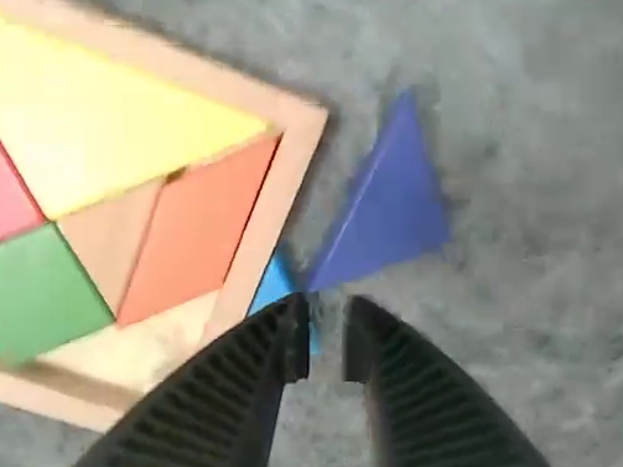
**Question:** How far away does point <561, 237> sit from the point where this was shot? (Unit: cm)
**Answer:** 18.3 centimetres

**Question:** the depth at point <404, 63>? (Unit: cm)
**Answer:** 16.6 centimetres

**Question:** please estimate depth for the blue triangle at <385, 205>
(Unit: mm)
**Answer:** 174 millimetres

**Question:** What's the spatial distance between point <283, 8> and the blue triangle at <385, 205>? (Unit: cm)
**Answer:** 6.6 centimetres

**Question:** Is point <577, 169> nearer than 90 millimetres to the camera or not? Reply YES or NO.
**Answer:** NO

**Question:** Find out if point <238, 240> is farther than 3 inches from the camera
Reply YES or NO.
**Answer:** YES

